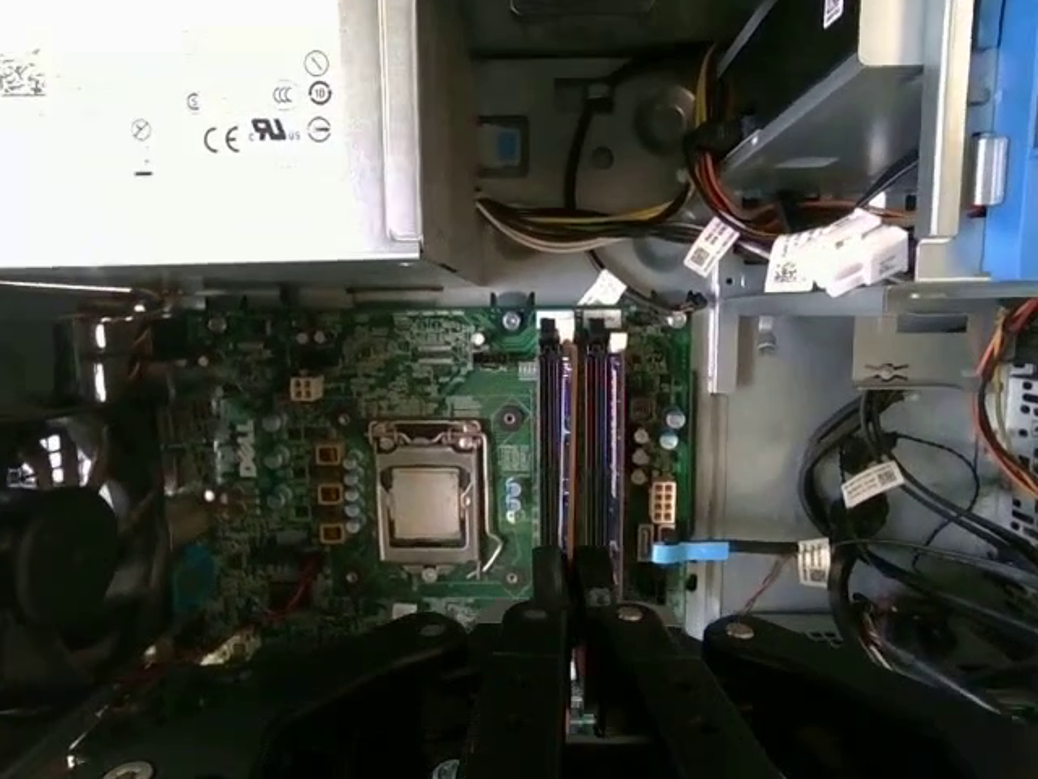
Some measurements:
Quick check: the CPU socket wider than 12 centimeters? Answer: No.
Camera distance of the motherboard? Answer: Around 29.0 centimeters.
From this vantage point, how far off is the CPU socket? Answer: Around 28.6 centimeters.
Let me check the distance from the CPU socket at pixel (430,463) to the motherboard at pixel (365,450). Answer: Around 3.1 centimeters.
